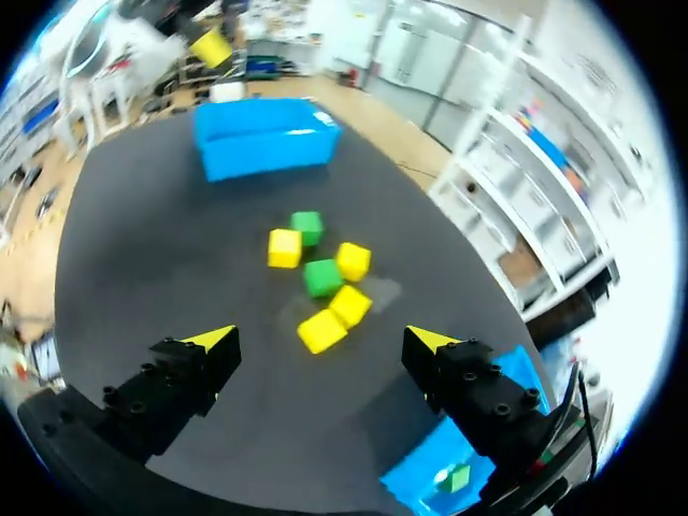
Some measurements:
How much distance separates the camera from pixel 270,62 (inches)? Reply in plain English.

In this image, the depth of pixel 270,62 is roughly 107 inches.

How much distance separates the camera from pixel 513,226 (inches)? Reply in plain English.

In this image, the depth of pixel 513,226 is roughly 45 inches.

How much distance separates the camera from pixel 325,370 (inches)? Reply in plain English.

In this image, the depth of pixel 325,370 is roughly 8 inches.

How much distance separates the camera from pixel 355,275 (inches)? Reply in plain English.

In this image, the depth of pixel 355,275 is roughly 10 inches.

